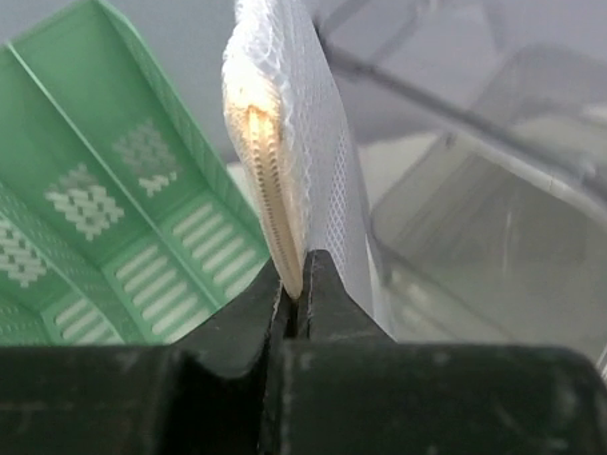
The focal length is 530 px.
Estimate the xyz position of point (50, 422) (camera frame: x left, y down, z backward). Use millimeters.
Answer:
(15, 12, -33)

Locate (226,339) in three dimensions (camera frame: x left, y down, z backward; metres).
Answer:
(0.012, 0.018, -0.084)

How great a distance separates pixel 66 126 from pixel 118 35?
98 mm

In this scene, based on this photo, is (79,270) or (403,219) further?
(79,270)

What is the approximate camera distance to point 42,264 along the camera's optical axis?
22.27 inches

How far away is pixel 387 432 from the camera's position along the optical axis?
32mm

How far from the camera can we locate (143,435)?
34mm

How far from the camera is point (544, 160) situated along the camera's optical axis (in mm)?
183

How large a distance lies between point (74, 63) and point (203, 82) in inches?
6.04

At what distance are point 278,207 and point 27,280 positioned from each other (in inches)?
21.71

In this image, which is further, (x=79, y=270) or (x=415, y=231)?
(x=79, y=270)

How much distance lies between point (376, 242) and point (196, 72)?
32.5cm

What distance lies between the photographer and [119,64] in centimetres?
48.2

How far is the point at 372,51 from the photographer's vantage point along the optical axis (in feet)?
0.767

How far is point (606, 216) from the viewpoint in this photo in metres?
0.176

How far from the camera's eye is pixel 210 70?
56.9 cm

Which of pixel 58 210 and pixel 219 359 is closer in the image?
pixel 219 359
